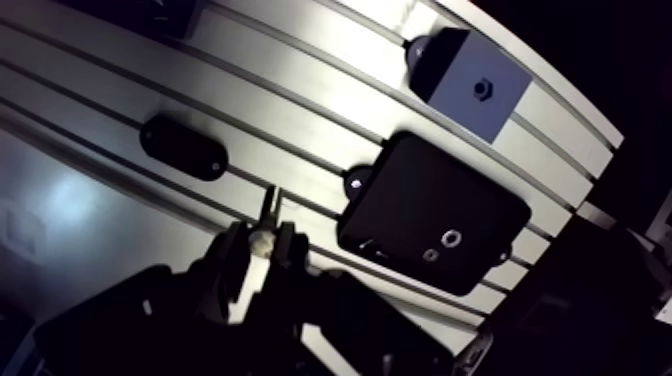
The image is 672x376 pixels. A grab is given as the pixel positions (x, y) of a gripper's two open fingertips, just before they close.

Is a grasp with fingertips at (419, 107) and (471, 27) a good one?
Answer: Yes

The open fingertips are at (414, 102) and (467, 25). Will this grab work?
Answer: Yes

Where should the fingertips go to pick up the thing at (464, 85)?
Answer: [[436, 117], [485, 36]]

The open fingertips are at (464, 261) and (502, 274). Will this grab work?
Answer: Yes

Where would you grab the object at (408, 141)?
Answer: [[413, 284], [446, 239]]

